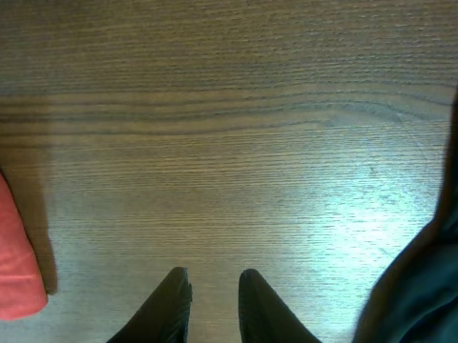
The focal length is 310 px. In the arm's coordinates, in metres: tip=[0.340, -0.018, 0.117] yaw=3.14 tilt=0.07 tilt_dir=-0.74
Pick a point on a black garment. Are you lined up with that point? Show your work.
Black garment: at (454, 304)
Where the gripper would land: (224, 153)
Error right in the picture ≈ 0.170 m
Error up in the picture ≈ -0.106 m
Picture right, in the arm's axes = (cos(yaw), sin(yaw)) = (cos(3.14), sin(3.14)) = (-1.000, 0.002)
Picture up, in the arm's axes = (-sin(yaw), cos(yaw)) = (-0.002, -1.000)
Move = error right · picture right + error up · picture up = 0.170 · (-1.000, 0.002) + (-0.106) · (-0.002, -1.000) = (-0.170, 0.106) m
Target = tip + move = (0.340, -0.018) + (-0.170, 0.106) = (0.170, 0.088) m
Length of the move = √((-0.170)² + 0.106²) = 0.200 m
Lined up (within 0.02 m)? 0.200 ≥ 0.02, so no
